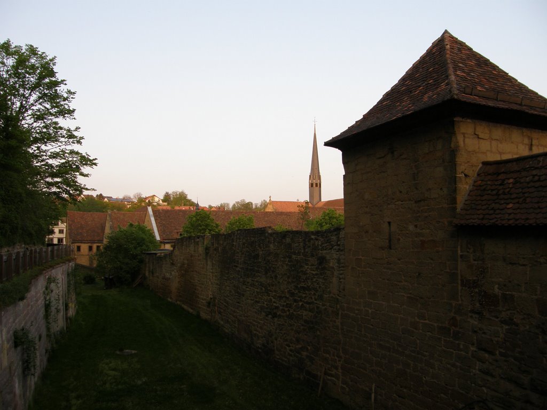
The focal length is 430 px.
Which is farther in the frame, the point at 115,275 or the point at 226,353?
the point at 115,275

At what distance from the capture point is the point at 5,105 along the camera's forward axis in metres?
14.4

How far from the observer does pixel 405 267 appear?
7.08 meters

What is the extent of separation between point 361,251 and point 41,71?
18278 mm

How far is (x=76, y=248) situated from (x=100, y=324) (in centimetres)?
3494

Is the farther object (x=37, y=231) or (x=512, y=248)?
(x=37, y=231)

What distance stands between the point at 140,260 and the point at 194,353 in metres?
18.0

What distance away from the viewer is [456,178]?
6.18m

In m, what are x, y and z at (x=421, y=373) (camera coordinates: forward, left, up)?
(6.68, -2.28, -2.61)

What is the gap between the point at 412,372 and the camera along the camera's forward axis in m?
6.85

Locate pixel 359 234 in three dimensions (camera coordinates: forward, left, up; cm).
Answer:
(812, -162, -55)

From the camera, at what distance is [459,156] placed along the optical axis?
6227mm

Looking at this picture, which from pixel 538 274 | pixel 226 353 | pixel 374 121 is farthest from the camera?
pixel 226 353

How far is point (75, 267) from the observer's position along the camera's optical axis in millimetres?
20406

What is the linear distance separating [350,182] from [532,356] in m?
4.27

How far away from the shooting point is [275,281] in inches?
444

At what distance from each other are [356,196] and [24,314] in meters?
6.60

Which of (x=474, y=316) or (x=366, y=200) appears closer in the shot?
(x=474, y=316)

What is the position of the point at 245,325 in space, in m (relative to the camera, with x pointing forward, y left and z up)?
(13.07, 0.85, -3.64)

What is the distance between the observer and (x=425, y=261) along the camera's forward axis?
6645mm

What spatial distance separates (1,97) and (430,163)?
576 inches

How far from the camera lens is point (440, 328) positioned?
250 inches

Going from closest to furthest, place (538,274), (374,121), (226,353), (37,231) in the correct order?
(538,274), (374,121), (226,353), (37,231)
